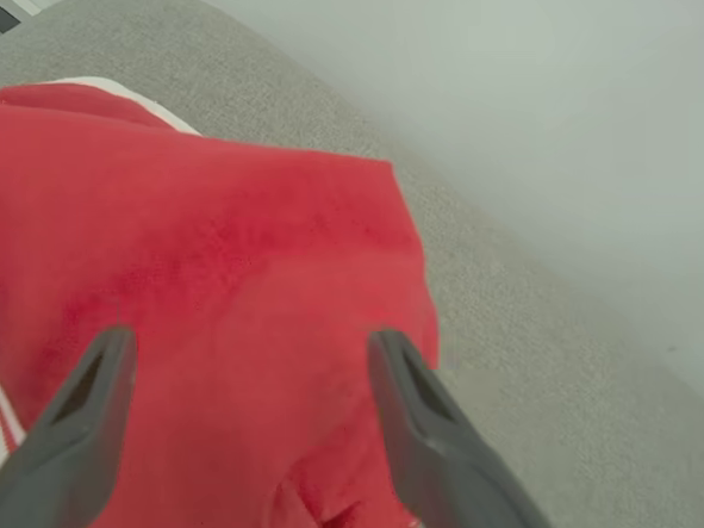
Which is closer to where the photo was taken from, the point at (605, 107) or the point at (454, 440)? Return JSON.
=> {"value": "point at (454, 440)"}
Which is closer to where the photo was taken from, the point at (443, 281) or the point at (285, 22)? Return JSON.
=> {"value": "point at (443, 281)"}
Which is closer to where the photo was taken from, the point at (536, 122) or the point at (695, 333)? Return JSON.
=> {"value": "point at (536, 122)"}
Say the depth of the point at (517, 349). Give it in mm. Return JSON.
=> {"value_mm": 345}
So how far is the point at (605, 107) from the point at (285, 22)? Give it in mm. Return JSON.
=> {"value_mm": 258}
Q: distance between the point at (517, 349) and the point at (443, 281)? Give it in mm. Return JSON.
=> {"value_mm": 58}
